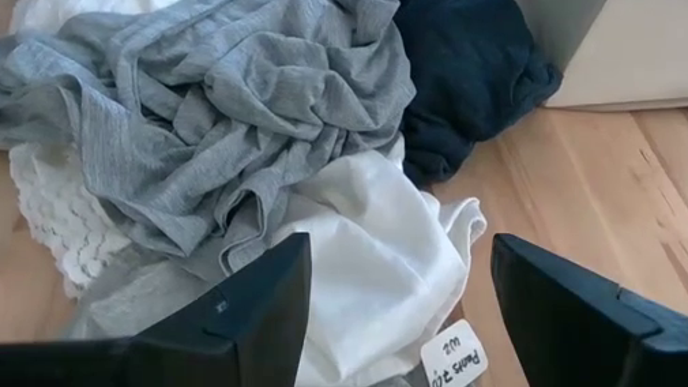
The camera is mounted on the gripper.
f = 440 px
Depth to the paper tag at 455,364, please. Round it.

Roughly 27 centimeters.

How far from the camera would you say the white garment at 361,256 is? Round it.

25 centimeters from the camera.

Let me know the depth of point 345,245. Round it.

Point 345,245 sits about 26 centimeters away.

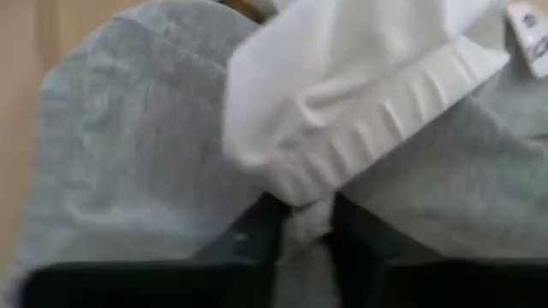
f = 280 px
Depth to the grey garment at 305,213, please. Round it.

Roughly 9 centimeters.

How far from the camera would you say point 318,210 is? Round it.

9 centimeters from the camera.

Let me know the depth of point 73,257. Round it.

Point 73,257 sits about 10 centimeters away.

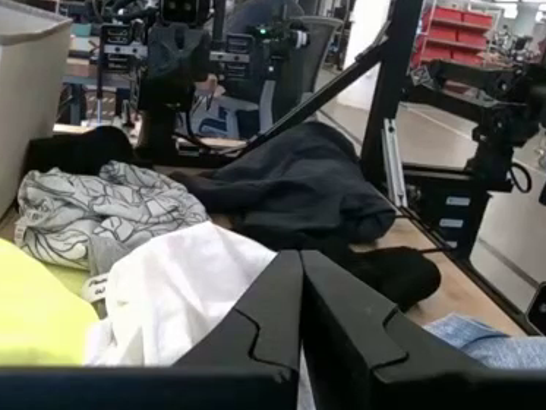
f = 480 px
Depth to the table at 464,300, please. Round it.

Roughly 50 centimeters.

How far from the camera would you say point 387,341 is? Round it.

7 centimeters from the camera.

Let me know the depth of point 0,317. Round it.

Point 0,317 sits about 30 centimeters away.

